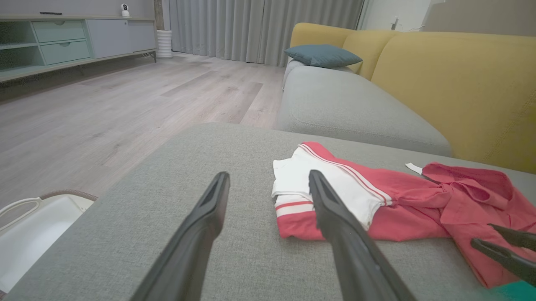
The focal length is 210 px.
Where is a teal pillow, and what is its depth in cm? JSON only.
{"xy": [323, 55], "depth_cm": 155.5}
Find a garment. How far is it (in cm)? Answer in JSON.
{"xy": [376, 200], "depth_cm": 24.3}
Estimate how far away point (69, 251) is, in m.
0.202
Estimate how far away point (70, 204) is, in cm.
51.7
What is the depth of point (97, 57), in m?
1.787
